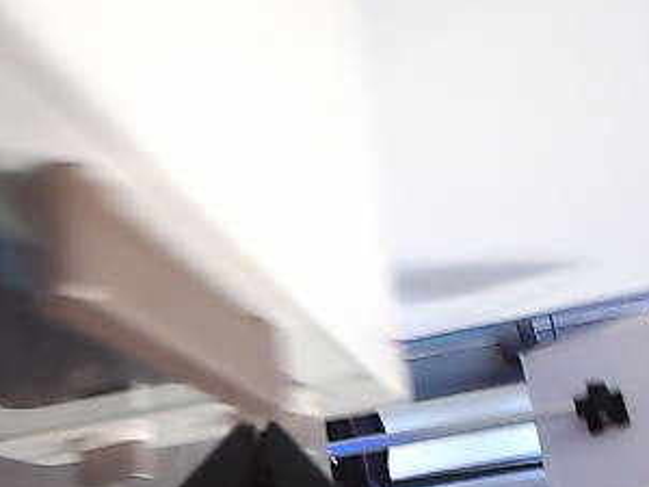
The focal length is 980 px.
Question: Tell me which of the point at <139, 133> and the point at <180, 288> is more distant from the lens.
Answer: the point at <180, 288>

Question: The point at <85, 102> and the point at <163, 334>: which is further from the camera?
Answer: the point at <163, 334>

Question: Guess how far the point at <87, 20> is from the lens. Roughly is fine. Write numbers in words.
Answer: sixteen centimetres

Question: Can you tell how far the point at <37, 111> is from the camera? Roughly is fine. Write numbers in words.
Answer: sixteen centimetres

Question: From this vantage point, how far off is the point at <57, 70>? Roughly is fine. Write numbers in words.
Answer: sixteen centimetres

Question: what's the real distance the point at <37, 111> to the point at <180, 288>
Roughly is fine. Write numbers in words.
Answer: seven centimetres

